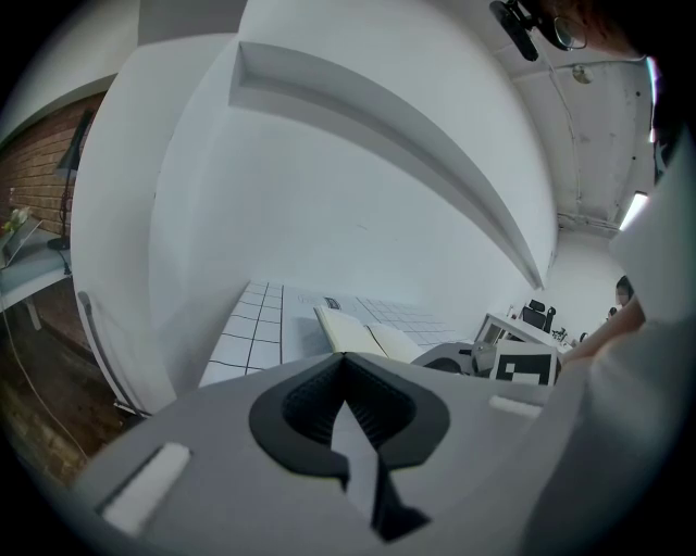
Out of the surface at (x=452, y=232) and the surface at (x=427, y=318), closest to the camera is the surface at (x=427, y=318).
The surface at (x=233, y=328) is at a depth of 267 mm.
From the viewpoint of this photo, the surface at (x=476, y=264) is 962 mm away.
